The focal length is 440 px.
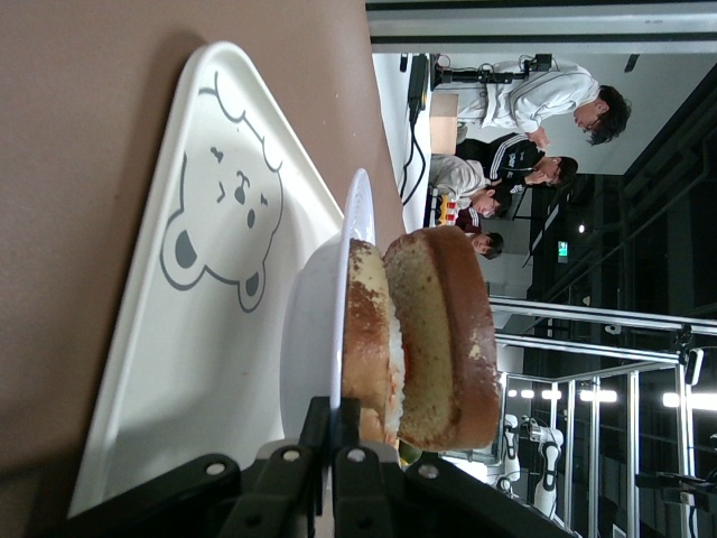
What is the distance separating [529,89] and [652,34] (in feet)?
6.770

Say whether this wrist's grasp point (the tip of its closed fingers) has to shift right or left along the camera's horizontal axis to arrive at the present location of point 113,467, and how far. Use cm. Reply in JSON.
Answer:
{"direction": "left", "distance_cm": 8.1}

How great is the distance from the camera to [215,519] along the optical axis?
10.8 cm

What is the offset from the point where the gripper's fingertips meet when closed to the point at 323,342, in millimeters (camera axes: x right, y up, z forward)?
(-5, 36, 2)

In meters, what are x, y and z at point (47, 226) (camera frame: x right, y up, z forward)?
(-0.095, 0.014, 0.129)

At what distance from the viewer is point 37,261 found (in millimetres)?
127

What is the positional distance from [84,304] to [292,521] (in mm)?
103

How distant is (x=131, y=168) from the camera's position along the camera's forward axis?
0.160 m

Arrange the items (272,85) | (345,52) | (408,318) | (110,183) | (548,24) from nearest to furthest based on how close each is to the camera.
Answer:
(110,183) → (408,318) → (272,85) → (548,24) → (345,52)

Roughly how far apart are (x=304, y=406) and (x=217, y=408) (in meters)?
0.083

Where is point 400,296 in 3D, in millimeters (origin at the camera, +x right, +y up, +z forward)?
(17, -10, 195)

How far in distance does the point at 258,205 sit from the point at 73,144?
12.6cm

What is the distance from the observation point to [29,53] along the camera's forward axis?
120mm

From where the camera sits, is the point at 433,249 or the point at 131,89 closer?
the point at 131,89

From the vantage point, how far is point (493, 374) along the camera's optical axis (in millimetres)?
168

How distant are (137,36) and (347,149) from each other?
0.307 m

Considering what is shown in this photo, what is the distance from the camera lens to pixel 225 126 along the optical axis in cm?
21.4

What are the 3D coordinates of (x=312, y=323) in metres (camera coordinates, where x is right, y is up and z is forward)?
(-0.020, -0.020, 0.175)

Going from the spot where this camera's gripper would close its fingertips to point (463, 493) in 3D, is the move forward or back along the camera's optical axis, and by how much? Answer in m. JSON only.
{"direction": "back", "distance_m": 0.063}

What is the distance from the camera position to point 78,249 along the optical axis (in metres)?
0.141

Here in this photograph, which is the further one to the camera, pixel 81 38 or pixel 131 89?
pixel 131 89

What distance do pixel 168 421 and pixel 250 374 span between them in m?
0.080

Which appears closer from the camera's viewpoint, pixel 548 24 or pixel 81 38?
pixel 81 38

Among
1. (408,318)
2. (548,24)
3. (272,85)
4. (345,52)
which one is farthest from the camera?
(345,52)

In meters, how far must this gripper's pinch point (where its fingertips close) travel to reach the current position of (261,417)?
0.143

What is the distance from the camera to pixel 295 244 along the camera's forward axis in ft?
1.054

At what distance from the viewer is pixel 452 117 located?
1.495 meters
